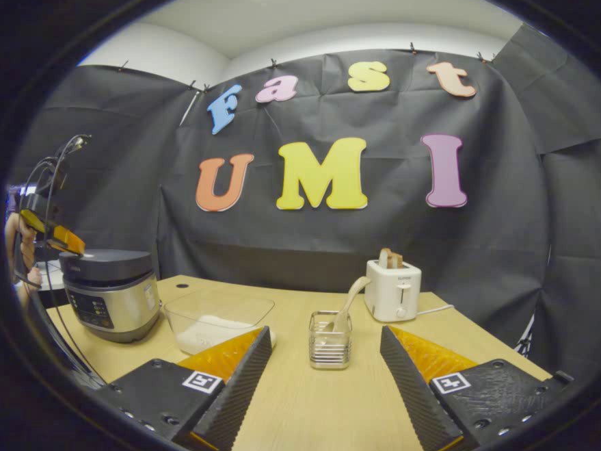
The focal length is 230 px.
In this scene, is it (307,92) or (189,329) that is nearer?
(189,329)

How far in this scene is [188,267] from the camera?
1054 millimetres

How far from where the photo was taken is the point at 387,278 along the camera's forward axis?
508 millimetres

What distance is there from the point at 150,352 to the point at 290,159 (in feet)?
2.825

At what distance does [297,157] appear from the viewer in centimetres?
87.0

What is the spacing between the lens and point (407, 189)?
68.7 cm

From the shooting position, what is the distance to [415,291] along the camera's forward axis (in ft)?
1.609

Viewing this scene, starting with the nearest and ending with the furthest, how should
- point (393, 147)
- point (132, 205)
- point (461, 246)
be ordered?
point (461, 246), point (393, 147), point (132, 205)

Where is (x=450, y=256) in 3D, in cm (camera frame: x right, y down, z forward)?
(52.2, 10.9, 65.3)

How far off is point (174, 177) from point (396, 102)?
1.184 m

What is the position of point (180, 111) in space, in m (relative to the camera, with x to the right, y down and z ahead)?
(-0.845, -0.909, 1.204)

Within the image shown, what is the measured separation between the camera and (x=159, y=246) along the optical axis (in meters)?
1.127

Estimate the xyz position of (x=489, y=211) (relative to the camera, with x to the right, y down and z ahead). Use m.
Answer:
(0.639, -0.077, 0.574)

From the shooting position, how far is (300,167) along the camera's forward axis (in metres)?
0.862

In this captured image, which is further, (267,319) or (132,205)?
(132,205)

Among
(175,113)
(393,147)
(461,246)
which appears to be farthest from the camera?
(175,113)

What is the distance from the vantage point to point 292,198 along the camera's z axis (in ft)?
2.829

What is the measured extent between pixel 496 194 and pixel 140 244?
1.689m

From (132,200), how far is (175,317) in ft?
3.482

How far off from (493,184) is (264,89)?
1186 millimetres

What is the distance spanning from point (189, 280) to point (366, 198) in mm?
850

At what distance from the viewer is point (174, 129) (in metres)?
1.182

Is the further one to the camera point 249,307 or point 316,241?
point 316,241
